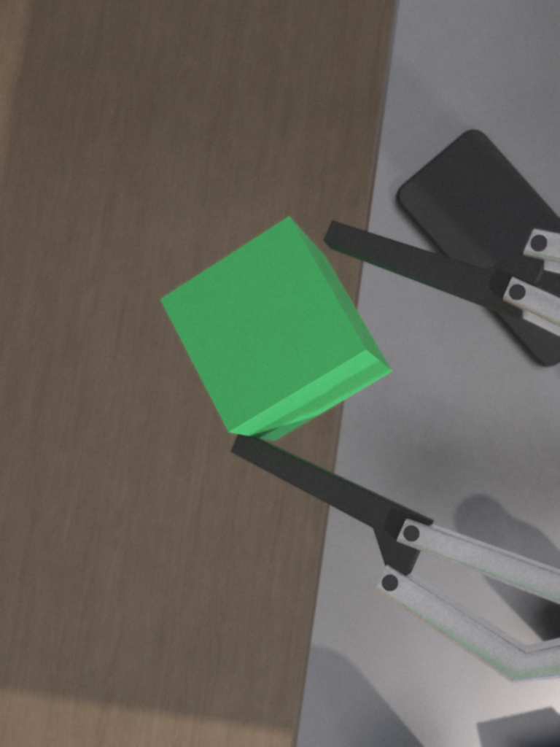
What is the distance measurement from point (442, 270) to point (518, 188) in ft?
1.040

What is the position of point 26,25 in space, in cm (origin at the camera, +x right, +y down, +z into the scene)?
(-34.8, -47.8, 120.0)

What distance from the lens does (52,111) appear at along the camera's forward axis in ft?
3.908

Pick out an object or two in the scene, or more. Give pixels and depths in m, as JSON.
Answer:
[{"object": "phone", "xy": [483, 221], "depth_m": 0.539}]

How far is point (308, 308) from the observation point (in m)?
0.244

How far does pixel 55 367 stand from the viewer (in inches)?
45.89

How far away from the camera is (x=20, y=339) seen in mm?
1168

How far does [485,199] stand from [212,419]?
678mm

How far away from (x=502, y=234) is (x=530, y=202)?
0.089 ft

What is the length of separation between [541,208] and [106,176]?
775mm

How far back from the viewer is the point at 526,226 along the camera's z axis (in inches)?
21.22

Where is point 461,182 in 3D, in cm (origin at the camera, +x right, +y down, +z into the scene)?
(11.3, -11.9, 54.1)

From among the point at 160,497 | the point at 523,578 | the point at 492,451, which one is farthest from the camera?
the point at 160,497

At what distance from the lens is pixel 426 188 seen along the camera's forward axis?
0.541 m

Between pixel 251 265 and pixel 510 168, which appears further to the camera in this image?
pixel 510 168

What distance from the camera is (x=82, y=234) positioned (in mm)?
1179

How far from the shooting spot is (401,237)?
0.547m

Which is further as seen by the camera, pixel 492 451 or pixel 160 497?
pixel 160 497
